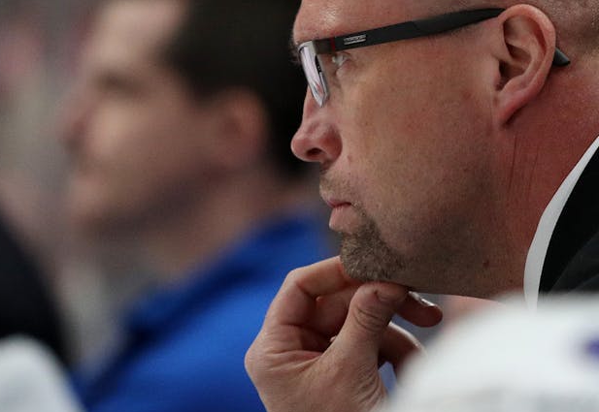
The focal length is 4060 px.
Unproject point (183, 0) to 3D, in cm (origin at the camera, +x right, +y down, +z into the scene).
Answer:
(-25, -44, 868)

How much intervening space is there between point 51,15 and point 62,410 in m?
5.92

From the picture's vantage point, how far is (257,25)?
853cm

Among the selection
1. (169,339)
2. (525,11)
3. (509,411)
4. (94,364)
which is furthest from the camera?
(94,364)

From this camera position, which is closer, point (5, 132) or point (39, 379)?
point (39, 379)

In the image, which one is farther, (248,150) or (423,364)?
(248,150)

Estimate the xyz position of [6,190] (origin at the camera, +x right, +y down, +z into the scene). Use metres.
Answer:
(-1.00, -0.05, 13.87)

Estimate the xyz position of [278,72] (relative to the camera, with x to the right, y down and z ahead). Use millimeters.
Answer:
(-45, -279, 8464)

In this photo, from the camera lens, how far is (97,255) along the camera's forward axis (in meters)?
12.8

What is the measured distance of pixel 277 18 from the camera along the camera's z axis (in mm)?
8558

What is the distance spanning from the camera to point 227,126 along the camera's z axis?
842 centimetres

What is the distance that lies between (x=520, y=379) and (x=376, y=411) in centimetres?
200

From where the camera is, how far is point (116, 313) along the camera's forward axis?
1263cm

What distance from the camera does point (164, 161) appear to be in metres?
8.53

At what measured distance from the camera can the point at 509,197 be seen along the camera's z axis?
486cm

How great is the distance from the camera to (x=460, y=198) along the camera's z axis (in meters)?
4.85

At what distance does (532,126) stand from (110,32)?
4.12 meters

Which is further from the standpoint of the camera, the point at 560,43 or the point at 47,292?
the point at 47,292

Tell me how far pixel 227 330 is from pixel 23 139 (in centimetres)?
666

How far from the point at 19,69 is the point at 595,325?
11456 mm

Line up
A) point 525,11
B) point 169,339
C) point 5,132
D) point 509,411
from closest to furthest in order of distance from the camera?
point 509,411
point 525,11
point 169,339
point 5,132

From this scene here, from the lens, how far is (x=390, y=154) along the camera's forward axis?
4.86 m

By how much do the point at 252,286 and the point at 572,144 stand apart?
9.63 ft
